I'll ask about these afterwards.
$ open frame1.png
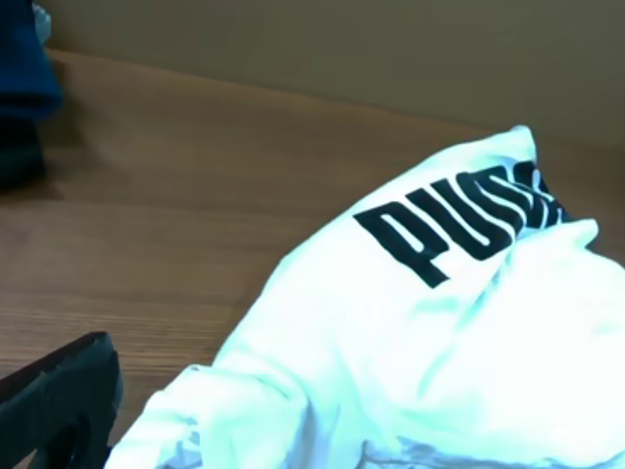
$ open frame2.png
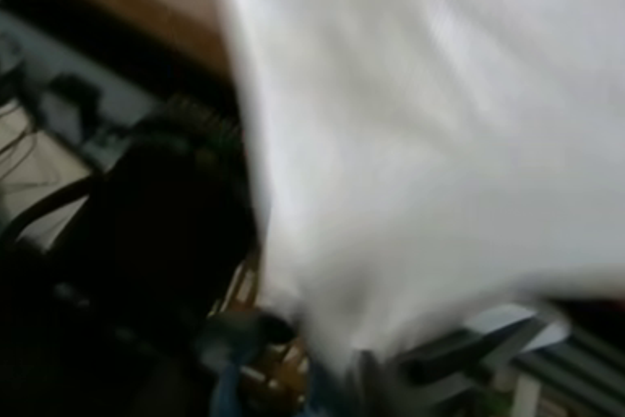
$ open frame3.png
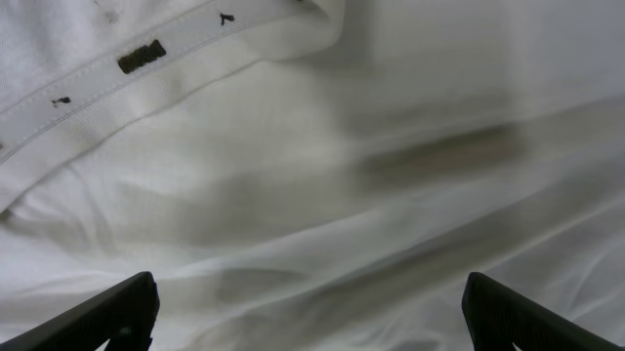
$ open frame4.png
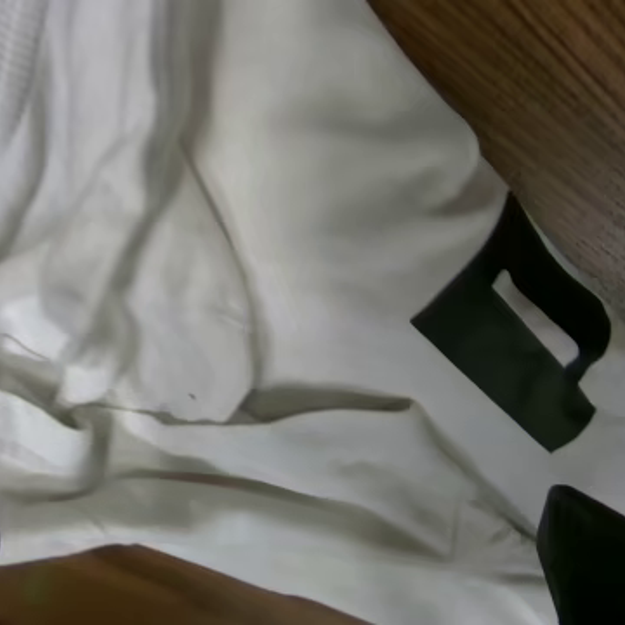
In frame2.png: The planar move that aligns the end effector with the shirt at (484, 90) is 6cm to the right and 3cm up.
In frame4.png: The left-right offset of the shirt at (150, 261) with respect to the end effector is 4cm to the left.
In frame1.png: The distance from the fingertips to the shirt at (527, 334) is 30cm.
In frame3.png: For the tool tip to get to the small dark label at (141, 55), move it 5cm to the left, 6cm up and 3cm forward.
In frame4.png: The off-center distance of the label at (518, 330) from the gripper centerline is 8cm to the right.
